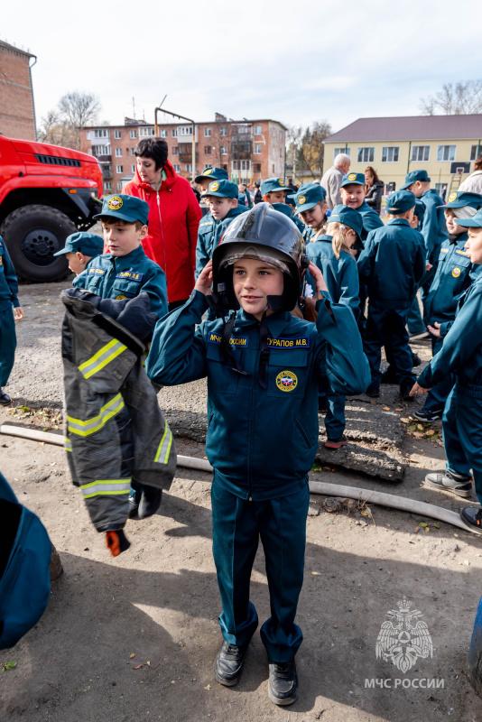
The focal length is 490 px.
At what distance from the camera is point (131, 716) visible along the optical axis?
2152mm

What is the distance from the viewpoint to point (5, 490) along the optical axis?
5.80 ft

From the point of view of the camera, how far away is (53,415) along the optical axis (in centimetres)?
506

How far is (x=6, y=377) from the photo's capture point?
16.2ft

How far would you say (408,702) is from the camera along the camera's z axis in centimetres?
222

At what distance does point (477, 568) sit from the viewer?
10.0ft

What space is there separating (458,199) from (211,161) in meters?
69.9

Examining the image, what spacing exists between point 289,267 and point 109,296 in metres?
1.67

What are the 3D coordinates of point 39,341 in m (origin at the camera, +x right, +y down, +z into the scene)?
(-2.87, -0.28, 6.98)

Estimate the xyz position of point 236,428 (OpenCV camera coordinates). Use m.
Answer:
(-0.02, 0.28, 2.05)

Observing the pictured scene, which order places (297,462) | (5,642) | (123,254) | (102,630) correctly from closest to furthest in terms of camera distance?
(5,642)
(297,462)
(102,630)
(123,254)

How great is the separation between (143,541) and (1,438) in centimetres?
213

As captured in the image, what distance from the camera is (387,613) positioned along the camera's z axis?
106 inches

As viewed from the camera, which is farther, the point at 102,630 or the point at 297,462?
the point at 102,630

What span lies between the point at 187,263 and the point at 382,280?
207 centimetres

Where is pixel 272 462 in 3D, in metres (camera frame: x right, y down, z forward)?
(0.13, 0.42, 2.02)

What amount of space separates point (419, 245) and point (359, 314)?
103 centimetres

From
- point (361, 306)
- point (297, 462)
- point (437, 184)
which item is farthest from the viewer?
point (437, 184)

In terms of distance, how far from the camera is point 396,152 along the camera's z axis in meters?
53.0

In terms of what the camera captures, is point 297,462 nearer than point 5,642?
No

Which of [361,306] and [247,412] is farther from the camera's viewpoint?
[361,306]

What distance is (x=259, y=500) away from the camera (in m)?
2.08

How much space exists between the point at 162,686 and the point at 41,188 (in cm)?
950
